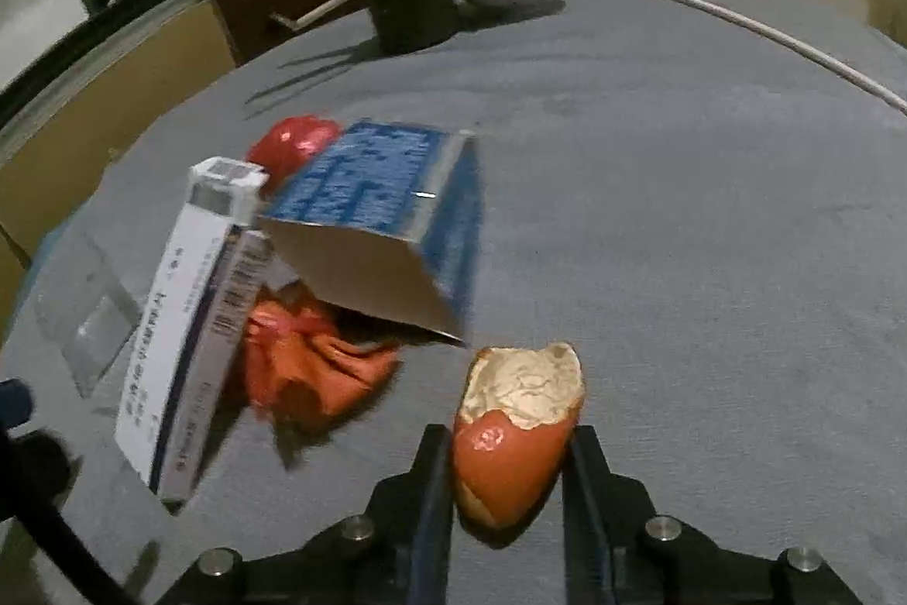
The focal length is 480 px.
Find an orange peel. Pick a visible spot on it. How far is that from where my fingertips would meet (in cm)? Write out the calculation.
Where the fingertips would meet: pixel (507, 442), depth ≈ 12.9 cm
Orange peel: pixel (518, 431), depth ≈ 10.5 cm
Ahead = object depth - fingertip depth = 10.5 - 12.9 = -2.4 cm
Right of the fingertips ≈ 0.2 cm
Down from the fingertips ≈ -1.0 cm
Total distance = √(ahead² + right² + down²) = √((-2.4)² + 0.2² + (-1.0)²) = 2.6 cm
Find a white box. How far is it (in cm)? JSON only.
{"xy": [204, 325], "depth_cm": 13.3}
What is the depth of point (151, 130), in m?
0.389
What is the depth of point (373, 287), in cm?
14.5
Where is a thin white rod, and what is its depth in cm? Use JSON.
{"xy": [847, 75], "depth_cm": 24.5}
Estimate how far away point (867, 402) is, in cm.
11.9
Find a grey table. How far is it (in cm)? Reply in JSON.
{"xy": [767, 269], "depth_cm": 15.8}
